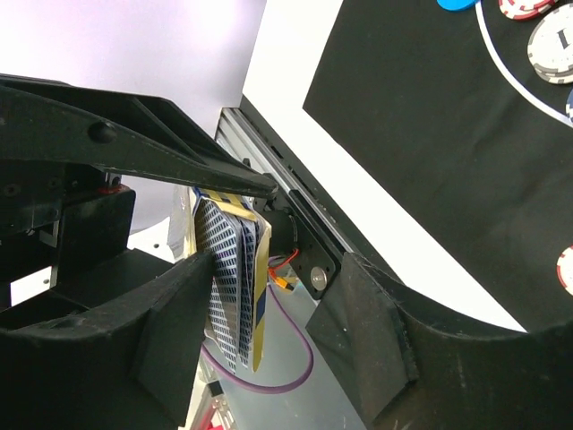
* **depth reading for the surface at (164,37):** 52.7 cm
* **the surface at (341,82) depth (from camera):** 40.1 cm
* **farther of the surface at (370,134) and the surface at (493,131):** the surface at (370,134)
* **the surface at (508,47) observed depth:** 25.4 cm
* **the surface at (147,245) range from camera:** 39.0 cm
* **the surface at (329,334) depth from viewpoint:** 44.6 cm
